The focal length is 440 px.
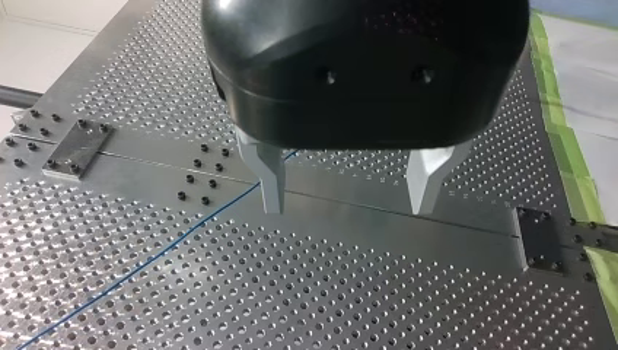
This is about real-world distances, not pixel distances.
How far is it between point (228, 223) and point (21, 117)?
0.339 m

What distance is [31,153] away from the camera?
22.78 inches

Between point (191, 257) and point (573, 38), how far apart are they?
0.958 m

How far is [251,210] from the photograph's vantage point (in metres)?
0.566

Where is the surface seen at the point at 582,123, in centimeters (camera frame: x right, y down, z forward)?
(47.4, -11.6, 78.6)

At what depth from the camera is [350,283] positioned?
51.6 cm

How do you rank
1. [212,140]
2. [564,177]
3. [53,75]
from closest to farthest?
1. [212,140]
2. [564,177]
3. [53,75]

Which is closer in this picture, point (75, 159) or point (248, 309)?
point (248, 309)

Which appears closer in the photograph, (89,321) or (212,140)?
(89,321)

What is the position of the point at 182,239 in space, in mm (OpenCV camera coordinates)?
(-155, 60, 525)

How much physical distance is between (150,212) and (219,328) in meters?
0.176

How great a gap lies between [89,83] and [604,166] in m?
0.820

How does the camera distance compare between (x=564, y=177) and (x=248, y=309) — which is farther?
(x=564, y=177)

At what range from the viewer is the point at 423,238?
0.573 m

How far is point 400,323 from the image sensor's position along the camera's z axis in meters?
0.492

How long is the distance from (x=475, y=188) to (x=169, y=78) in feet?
1.657

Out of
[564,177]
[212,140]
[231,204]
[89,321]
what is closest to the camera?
[89,321]

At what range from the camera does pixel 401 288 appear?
1.709 feet

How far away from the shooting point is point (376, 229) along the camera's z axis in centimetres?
57.2

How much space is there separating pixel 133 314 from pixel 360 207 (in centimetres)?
30.1

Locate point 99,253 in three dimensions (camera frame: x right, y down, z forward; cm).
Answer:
(-24.1, 7.2, 50.1)

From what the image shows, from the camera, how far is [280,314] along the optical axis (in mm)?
480

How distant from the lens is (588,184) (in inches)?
26.75
